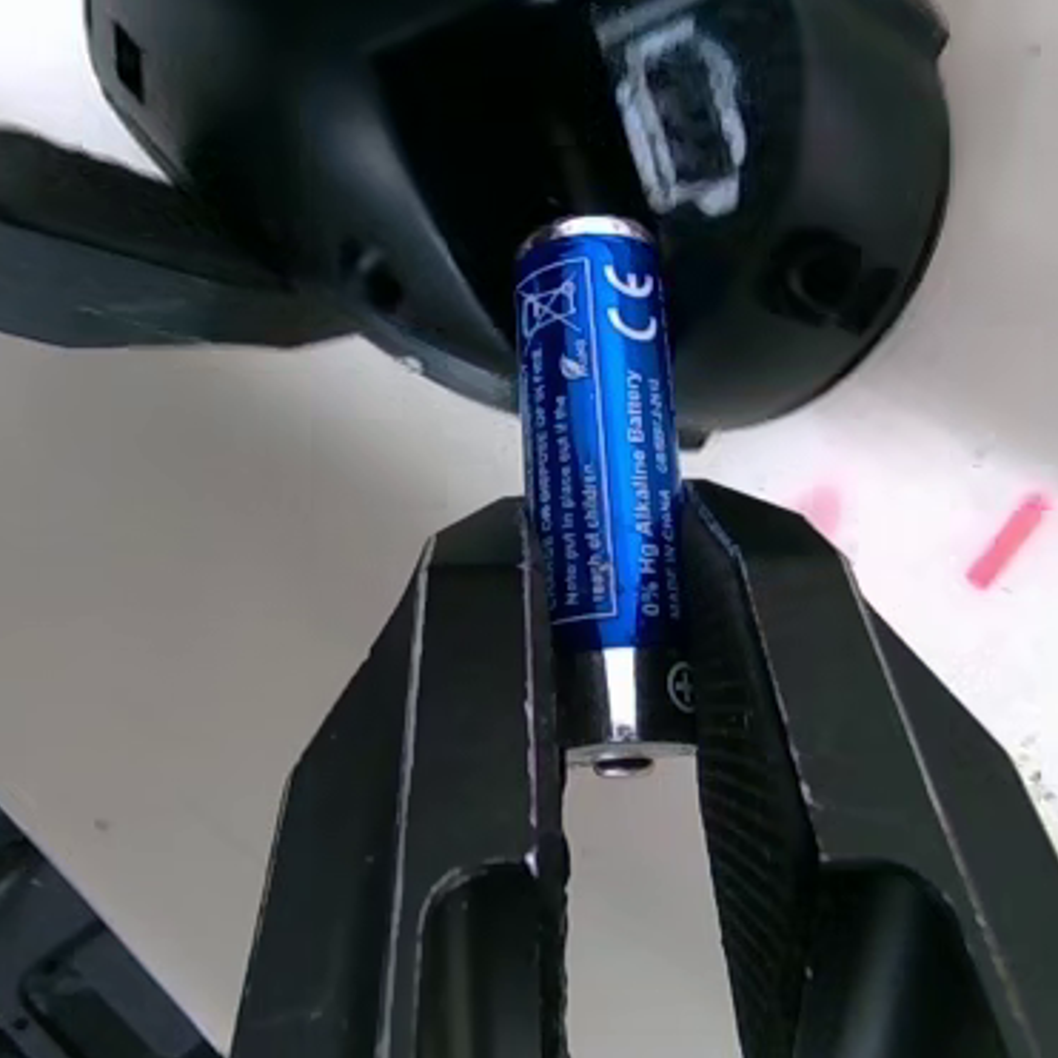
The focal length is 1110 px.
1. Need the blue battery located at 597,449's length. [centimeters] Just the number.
4.9
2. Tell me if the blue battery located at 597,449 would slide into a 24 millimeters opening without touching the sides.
Yes.
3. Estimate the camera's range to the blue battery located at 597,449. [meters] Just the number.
0.094
